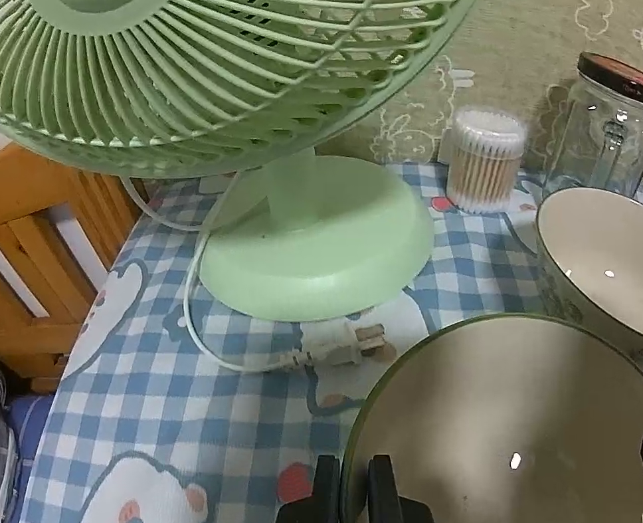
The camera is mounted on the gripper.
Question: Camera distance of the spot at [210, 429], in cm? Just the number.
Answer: 19.4

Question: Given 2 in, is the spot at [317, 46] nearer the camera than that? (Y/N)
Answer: N.

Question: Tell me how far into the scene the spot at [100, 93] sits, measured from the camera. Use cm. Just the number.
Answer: 11.2

